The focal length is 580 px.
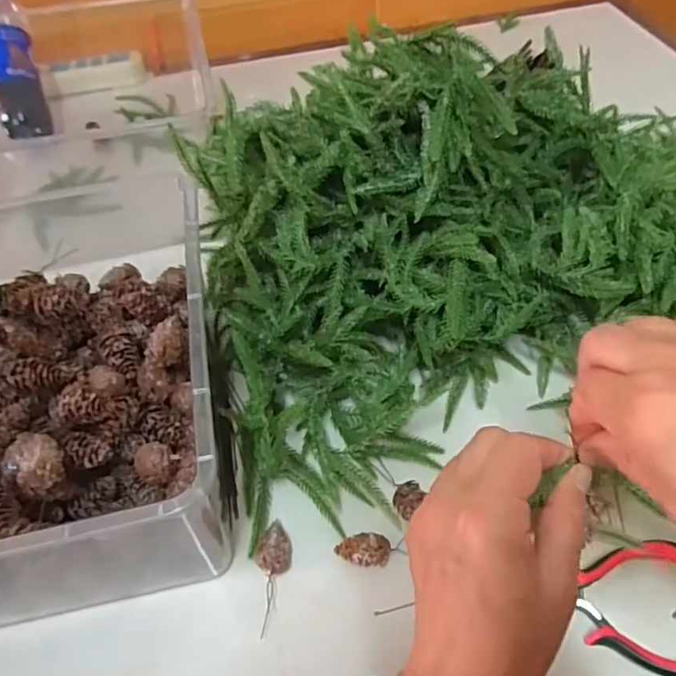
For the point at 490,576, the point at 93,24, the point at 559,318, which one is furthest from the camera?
the point at 93,24

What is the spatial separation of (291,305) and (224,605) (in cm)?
22.7

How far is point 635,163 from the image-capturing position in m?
0.507

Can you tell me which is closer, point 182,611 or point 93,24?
point 182,611

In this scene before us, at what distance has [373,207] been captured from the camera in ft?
1.557

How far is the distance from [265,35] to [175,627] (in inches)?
32.36

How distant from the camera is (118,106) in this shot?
2.582ft

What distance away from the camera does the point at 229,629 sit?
1.185ft

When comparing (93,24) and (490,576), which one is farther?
(93,24)

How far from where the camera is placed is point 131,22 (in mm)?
881

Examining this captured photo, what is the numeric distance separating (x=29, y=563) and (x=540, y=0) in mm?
1091

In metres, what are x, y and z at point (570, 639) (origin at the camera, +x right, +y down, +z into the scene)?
(0.146, 0.189, 0.342)

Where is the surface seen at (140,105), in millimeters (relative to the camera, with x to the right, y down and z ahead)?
(-260, -305, 799)

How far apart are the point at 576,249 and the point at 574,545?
266 millimetres

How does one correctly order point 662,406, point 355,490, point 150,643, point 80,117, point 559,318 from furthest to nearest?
point 80,117 → point 559,318 → point 355,490 → point 150,643 → point 662,406

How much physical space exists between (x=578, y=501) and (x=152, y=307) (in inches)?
12.06

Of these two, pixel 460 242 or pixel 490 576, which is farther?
pixel 460 242

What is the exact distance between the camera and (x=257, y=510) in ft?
1.376

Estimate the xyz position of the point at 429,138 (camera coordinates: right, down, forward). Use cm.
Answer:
(7.1, -15.2, 45.6)

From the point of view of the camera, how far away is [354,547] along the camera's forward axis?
378 mm

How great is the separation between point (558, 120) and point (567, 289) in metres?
0.175

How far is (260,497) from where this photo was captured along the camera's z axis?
42.7cm

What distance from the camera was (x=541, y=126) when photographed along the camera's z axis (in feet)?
1.801
